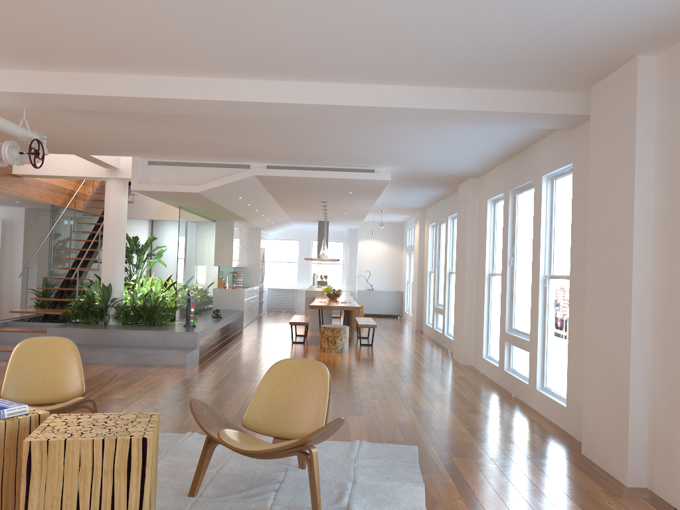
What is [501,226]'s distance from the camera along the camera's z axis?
25.2 feet

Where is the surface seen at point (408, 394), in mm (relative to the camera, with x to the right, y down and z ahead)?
(742, 1509, 6355)

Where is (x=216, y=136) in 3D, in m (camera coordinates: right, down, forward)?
(-1.32, -1.27, 6.32)

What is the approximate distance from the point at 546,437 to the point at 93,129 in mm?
5327

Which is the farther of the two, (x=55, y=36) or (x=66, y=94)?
(x=66, y=94)

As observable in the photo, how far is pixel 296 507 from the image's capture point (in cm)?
325

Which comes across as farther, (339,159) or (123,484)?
(339,159)

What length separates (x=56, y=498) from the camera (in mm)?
2654

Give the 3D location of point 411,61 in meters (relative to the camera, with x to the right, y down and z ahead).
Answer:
(0.50, -1.35, 4.10)

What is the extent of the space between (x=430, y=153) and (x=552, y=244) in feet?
5.95

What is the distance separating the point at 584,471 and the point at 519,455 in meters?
0.46

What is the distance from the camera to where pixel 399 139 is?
614 centimetres

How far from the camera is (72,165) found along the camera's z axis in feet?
29.0

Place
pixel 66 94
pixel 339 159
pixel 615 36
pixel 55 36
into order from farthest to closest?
pixel 339 159 → pixel 66 94 → pixel 55 36 → pixel 615 36

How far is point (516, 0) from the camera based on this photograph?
313 cm

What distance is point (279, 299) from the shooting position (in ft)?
57.5

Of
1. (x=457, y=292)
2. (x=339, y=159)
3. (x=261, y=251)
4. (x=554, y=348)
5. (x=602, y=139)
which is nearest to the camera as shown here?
(x=602, y=139)

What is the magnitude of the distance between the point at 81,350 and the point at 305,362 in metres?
4.97

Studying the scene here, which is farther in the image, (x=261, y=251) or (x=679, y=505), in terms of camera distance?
(x=261, y=251)

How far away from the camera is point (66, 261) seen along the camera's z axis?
11012 mm

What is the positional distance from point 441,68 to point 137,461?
3204mm

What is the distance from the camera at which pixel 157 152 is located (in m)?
7.37

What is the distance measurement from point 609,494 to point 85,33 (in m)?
4.42
